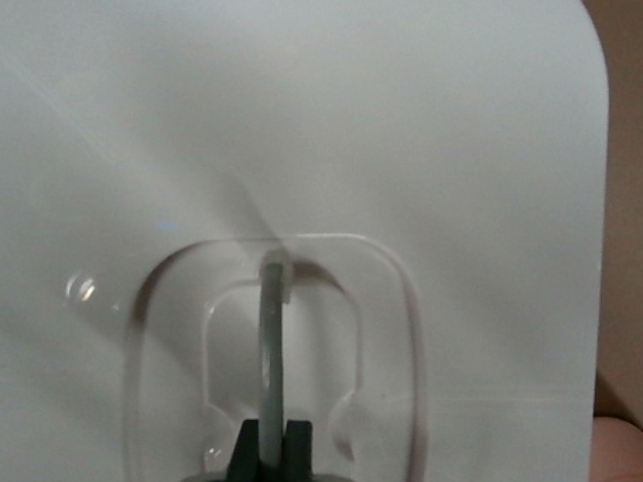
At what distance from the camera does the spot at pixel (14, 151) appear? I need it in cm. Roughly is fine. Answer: 15
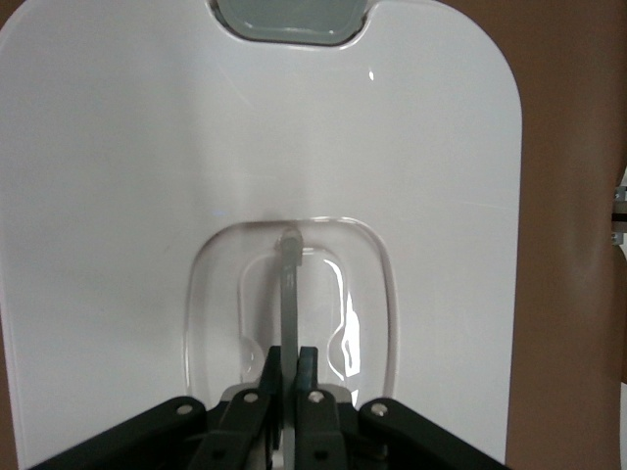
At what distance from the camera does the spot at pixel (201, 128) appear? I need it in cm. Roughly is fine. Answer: 17
